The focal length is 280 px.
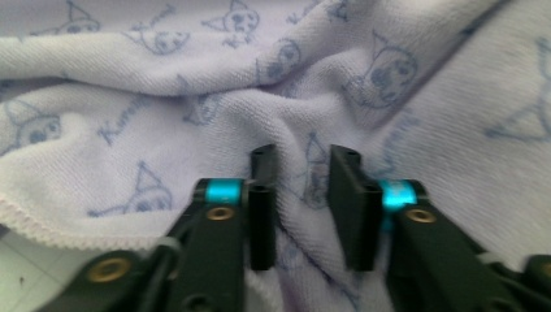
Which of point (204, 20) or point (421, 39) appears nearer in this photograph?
point (421, 39)

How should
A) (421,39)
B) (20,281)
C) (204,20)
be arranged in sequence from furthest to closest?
(204,20) → (421,39) → (20,281)

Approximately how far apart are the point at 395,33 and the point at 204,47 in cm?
8.9

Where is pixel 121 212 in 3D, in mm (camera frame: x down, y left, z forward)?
(19, 52, 95)

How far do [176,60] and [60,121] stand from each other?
0.055 metres

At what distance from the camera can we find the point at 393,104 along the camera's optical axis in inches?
4.85

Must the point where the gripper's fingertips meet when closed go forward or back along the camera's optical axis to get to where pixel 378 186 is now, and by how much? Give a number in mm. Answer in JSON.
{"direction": "back", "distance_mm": 32}

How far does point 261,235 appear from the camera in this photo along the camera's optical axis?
0.081m

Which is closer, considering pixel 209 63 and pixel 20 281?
pixel 20 281

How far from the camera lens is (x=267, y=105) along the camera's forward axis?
118mm

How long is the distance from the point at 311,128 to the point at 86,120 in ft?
0.317

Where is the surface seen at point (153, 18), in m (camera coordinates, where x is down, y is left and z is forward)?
(-0.074, 0.066, 0.152)

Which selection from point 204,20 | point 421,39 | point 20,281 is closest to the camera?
point 20,281

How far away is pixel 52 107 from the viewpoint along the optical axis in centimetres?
11.9

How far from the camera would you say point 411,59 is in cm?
11.9

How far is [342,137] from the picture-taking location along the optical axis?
0.129 metres

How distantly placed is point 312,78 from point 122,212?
10.5cm

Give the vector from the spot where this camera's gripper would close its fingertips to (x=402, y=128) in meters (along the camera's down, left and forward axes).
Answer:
(-0.019, -0.042, 0.000)

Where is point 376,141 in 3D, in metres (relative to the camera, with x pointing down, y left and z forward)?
(-0.007, -0.044, 0.123)

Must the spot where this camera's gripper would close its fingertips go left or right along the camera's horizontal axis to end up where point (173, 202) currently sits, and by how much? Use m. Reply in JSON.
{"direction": "left", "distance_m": 0.046}

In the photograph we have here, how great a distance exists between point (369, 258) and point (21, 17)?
0.584ft

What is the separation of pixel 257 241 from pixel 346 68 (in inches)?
3.81

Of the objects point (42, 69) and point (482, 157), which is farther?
point (42, 69)

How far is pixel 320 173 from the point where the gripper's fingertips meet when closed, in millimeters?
12

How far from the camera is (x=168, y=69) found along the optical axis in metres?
0.122

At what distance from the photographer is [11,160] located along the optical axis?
0.302ft

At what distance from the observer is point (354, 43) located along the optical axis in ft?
0.482
